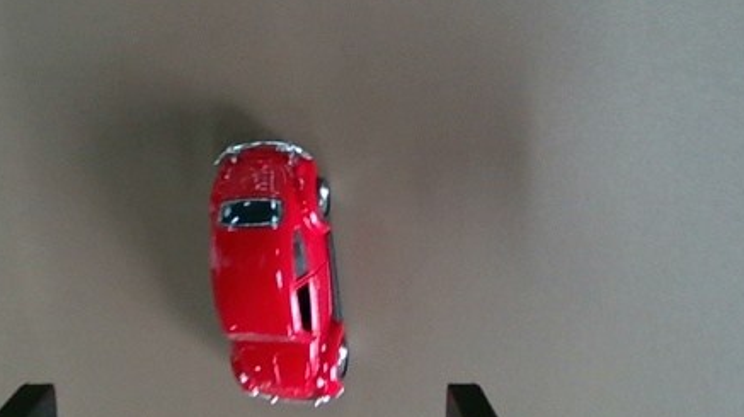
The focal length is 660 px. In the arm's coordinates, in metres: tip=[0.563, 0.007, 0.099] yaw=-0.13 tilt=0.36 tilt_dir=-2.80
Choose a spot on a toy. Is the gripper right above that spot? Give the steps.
Toy: at (273, 249)
Where the gripper would land: (355, 236)
Offset right in the image: about -0.022 m
Offset up in the image: about 0.006 m
Image right, in the arm's axes = (cos(yaw), sin(yaw)) = (cos(-0.13), sin(-0.13)) = (0.992, -0.130)
Image up, in the arm's axes = (-sin(yaw), cos(yaw)) = (0.130, 0.992)
Move = offset right * image right + offset up * image up = -0.022 * (0.992, -0.130) + 0.006 * (0.130, 0.992) = (-0.021, 0.009) m
Goal = tip + move = (0.563, 0.007) + (-0.021, 0.009) = (0.542, 0.016) m
Length of the move = sqrt((-0.021)^2 + 0.009^2) = 0.023 m
Lined up (within 0.02 m)? 0.023 >= 0.02, so no
